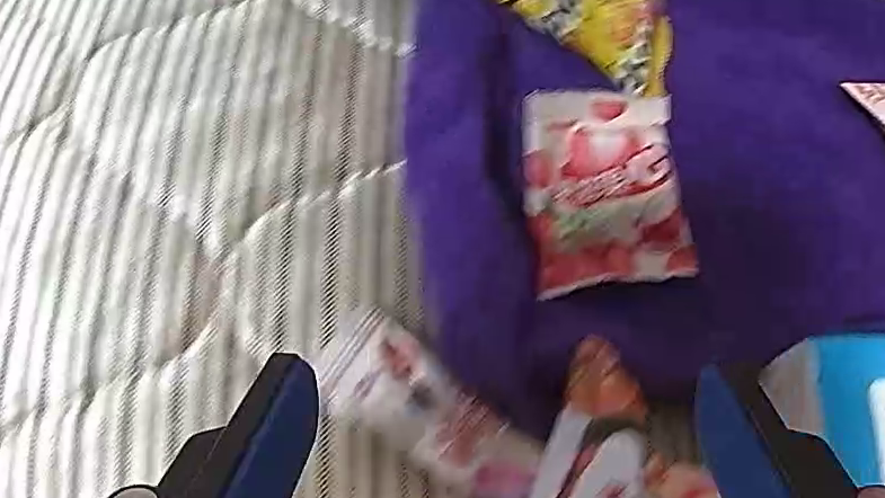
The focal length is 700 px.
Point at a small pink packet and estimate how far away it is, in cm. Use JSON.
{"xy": [603, 195], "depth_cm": 24.3}
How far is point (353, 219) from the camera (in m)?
0.239
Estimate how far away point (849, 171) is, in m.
0.315
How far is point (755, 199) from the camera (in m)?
0.288
